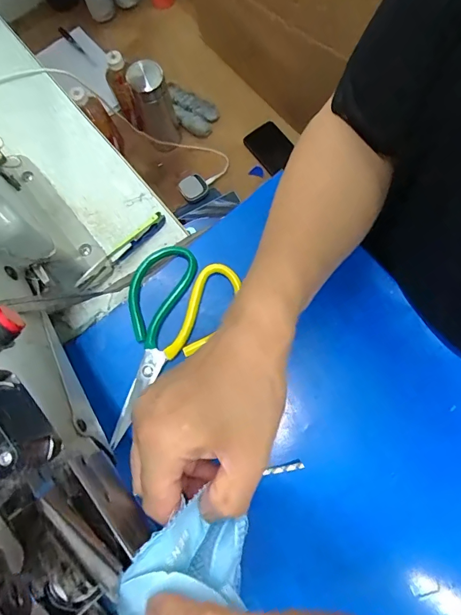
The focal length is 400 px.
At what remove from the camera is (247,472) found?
0.750 feet

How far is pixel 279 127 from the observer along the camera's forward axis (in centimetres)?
94.2

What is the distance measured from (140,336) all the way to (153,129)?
578 mm

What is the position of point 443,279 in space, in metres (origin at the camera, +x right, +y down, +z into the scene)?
(0.214, -0.028, 0.396)

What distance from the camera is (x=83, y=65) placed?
0.982 m

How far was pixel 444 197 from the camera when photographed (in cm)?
37.1

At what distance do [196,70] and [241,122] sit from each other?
417 mm

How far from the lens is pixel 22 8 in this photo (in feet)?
3.026

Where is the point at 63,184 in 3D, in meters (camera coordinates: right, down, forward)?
(-0.193, -0.143, 0.466)

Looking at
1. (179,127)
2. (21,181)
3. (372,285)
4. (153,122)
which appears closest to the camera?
(372,285)

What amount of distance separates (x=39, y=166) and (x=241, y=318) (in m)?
0.365

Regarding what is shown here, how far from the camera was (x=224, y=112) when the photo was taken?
0.927 m

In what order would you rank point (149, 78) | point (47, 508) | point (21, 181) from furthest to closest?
point (149, 78) > point (21, 181) > point (47, 508)

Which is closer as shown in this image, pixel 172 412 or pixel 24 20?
pixel 172 412

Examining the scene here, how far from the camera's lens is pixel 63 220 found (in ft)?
1.472

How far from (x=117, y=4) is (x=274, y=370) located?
110.6 cm

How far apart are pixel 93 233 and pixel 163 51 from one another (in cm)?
85.6

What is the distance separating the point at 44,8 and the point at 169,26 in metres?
0.303

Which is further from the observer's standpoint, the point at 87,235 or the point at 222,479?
the point at 87,235

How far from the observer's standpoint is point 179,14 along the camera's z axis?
3.335 ft

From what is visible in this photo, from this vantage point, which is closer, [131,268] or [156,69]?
[131,268]

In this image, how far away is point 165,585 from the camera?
21.6 cm

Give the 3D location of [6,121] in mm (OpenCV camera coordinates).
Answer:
(-288, -240, 516)
